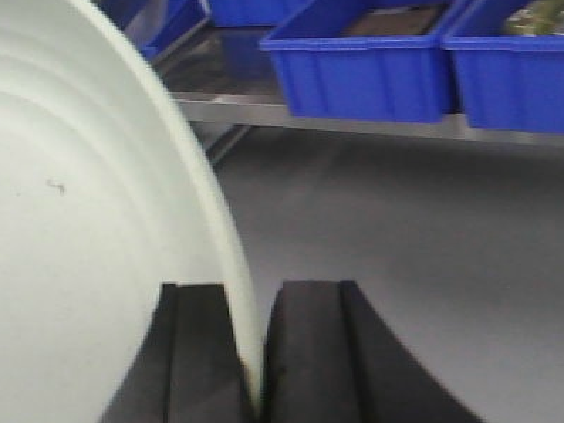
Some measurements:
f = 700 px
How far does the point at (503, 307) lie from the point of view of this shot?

1.42m.

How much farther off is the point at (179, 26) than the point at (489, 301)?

0.67m.

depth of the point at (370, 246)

1.68m.

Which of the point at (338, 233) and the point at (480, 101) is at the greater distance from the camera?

The point at (338, 233).

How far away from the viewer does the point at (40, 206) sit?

0.17m.

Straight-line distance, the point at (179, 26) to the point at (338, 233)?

0.85m.

